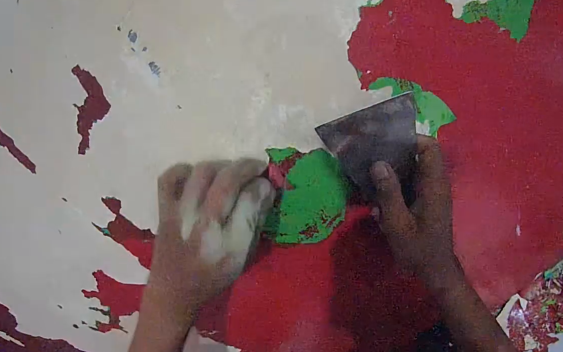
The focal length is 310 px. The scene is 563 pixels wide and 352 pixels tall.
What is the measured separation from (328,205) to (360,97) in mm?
103

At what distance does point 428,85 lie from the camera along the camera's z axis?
22.2 centimetres

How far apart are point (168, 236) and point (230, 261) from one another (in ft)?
0.166

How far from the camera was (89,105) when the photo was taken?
0.180 m

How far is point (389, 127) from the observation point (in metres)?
0.215

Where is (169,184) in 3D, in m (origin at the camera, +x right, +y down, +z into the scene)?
(-0.078, 0.006, 0.205)

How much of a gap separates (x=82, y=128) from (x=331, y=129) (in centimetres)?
18.1

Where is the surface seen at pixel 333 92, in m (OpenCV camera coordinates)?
(0.036, -0.059, 0.214)

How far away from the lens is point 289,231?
0.948 feet

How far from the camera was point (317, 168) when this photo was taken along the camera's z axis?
24.7 centimetres

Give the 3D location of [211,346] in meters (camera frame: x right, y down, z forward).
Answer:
(-0.106, 0.252, 0.405)

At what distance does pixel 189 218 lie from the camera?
201 mm

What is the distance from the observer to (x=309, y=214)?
27.9 cm

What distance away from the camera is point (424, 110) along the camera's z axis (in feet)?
0.764

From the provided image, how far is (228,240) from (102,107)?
12.6cm

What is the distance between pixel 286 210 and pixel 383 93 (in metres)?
0.127

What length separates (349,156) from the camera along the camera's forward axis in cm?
23.5

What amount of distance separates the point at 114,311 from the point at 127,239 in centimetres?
14.8
